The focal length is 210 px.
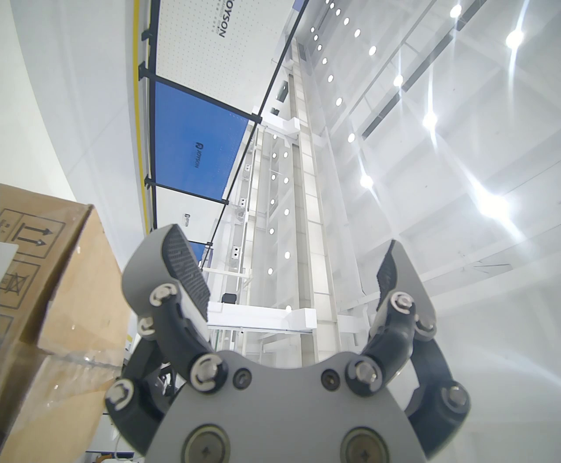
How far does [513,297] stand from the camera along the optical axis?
8.499 ft

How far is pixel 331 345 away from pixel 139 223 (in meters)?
5.22

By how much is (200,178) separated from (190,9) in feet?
5.65

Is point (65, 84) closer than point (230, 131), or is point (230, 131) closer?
point (65, 84)

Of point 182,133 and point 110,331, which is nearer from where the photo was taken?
point 110,331

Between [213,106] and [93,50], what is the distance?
104.0cm

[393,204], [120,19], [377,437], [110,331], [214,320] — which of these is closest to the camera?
[377,437]

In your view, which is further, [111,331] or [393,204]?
[393,204]

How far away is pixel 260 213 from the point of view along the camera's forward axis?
25.869 feet

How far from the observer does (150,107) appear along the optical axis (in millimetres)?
2070

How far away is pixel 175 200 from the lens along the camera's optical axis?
3.18 metres

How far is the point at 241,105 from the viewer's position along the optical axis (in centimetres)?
207.5

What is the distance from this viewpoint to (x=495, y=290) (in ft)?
9.48

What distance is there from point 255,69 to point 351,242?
4842 millimetres

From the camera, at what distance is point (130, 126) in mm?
1957

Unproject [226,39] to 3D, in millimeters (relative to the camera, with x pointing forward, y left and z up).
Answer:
(1639, 499, 1577)

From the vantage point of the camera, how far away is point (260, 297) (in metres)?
7.36

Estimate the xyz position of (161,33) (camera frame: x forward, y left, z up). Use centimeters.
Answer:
(158.3, 102.9, 161.4)

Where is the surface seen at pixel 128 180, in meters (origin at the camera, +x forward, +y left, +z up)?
(2.293, 1.784, 0.572)

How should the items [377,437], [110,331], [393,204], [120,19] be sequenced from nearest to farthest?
1. [377,437]
2. [110,331]
3. [120,19]
4. [393,204]

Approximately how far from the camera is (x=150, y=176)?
2.85 m

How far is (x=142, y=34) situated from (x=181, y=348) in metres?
2.53

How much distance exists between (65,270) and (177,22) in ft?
7.48
